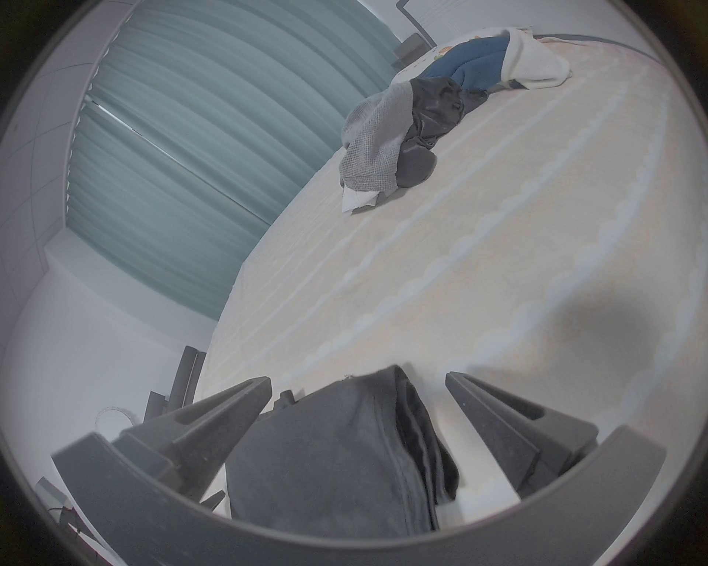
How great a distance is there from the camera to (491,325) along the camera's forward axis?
104mm

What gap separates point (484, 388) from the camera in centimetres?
6.6

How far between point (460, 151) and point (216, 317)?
282.2 centimetres

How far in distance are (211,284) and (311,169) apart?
1.590 m

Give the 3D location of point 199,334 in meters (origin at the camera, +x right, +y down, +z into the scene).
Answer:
(-1.905, 0.619, 1.915)

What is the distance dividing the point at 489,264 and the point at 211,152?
172.1cm

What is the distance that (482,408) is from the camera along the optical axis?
0.057m

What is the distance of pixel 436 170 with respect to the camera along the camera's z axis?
0.727ft

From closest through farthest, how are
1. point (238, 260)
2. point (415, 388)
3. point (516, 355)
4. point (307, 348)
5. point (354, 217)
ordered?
point (516, 355)
point (415, 388)
point (307, 348)
point (354, 217)
point (238, 260)

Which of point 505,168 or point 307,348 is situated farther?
point 307,348

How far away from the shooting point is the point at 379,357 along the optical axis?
0.503 ft

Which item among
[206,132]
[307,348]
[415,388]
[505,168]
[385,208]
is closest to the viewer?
[415,388]

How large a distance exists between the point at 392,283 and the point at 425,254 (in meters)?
0.041

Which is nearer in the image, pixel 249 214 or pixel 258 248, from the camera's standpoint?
pixel 258 248

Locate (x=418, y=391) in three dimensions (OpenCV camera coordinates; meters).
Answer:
(0.044, 0.074, 0.117)

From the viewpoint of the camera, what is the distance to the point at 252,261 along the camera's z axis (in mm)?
1041

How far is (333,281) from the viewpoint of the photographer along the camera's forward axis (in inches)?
10.30

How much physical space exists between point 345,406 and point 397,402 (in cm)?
4.3

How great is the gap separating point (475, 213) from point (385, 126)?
0.572 ft

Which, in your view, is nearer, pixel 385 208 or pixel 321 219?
pixel 385 208

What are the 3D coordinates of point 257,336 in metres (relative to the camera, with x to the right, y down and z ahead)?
(-0.208, 0.115, 0.378)

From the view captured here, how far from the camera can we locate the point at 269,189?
1309 mm

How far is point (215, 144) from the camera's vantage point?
0.984 m
